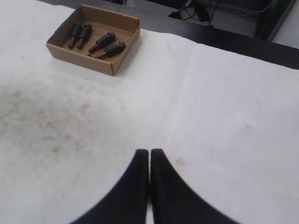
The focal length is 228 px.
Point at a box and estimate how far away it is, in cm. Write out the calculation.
Position in the image: (80, 60)
Edges: (59, 26), (131, 48)
Size in pixels = √((131 - 59)² + (48 - 26)²) = 75 px
True size ≈ 16.8 cm
Depth = focal length · true size / size in pixels = 228 · 16.8 / 75 = 51.1 cm
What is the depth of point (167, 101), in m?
0.453
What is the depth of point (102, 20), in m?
0.568
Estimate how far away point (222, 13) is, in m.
1.819
